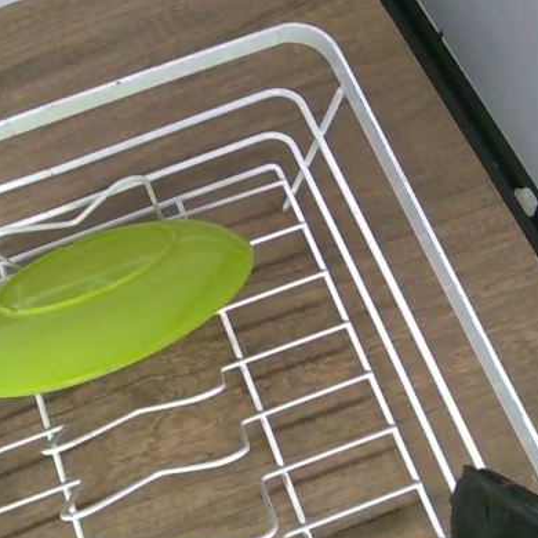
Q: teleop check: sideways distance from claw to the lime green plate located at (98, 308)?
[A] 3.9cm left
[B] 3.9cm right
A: A
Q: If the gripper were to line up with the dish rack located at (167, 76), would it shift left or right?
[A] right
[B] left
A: B
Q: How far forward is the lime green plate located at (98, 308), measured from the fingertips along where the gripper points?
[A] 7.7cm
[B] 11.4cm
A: B
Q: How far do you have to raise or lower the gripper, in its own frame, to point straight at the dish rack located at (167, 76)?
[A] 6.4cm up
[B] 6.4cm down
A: A
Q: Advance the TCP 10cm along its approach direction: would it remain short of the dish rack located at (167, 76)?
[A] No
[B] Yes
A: B
